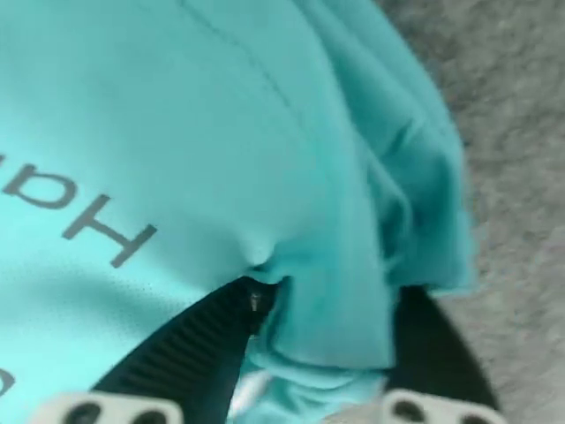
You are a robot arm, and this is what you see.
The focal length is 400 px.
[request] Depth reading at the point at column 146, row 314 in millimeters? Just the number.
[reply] 121
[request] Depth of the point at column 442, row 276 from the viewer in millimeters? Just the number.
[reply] 113
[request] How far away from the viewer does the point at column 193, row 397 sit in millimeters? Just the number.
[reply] 83
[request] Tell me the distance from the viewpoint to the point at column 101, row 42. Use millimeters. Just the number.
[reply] 84
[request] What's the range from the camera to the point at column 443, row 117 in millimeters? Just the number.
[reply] 91
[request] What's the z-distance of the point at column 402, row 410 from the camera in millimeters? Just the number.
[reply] 75
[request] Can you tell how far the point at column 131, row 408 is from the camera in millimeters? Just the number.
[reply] 73
